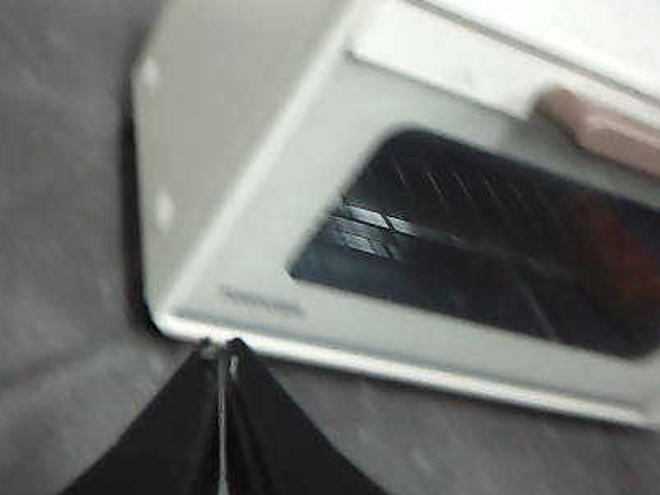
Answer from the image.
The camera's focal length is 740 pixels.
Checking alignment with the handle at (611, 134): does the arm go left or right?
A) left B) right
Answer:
B) right
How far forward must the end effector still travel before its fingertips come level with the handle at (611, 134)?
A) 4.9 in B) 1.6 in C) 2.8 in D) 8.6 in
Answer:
A) 4.9 in
